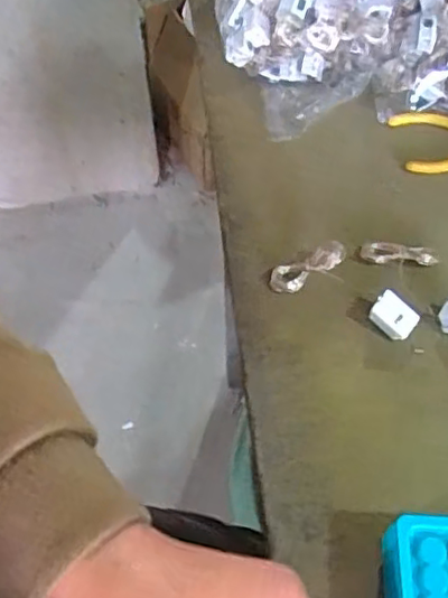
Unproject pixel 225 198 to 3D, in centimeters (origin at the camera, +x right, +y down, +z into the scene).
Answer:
(0.1, -7.2, 47.6)

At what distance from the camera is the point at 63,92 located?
117.4cm

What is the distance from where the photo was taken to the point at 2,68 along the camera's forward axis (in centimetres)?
112.0

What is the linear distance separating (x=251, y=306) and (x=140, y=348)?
816 mm

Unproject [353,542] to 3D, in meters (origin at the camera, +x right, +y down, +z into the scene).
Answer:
(0.066, 0.123, 0.353)

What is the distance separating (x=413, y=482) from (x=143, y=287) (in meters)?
0.96

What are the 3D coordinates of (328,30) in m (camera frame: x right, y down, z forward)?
(0.078, -0.201, 0.481)

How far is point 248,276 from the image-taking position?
0.44m

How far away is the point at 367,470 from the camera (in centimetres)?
36.6

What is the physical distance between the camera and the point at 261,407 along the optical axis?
15.35 inches

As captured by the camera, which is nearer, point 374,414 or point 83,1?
point 374,414

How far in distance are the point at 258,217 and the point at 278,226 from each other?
17 millimetres

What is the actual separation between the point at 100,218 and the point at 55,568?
1149 millimetres

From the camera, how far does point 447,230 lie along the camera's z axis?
45.6 cm

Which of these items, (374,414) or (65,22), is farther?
(65,22)

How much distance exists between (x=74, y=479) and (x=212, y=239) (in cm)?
109.5

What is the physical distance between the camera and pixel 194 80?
1197 millimetres

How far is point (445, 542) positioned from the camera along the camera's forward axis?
1.030ft

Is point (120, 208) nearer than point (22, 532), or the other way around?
point (22, 532)

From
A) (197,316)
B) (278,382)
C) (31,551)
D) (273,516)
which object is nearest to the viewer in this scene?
(31,551)

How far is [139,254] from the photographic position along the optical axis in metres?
1.32

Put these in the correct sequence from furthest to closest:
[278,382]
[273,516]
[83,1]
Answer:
[83,1], [278,382], [273,516]

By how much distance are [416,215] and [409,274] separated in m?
0.05
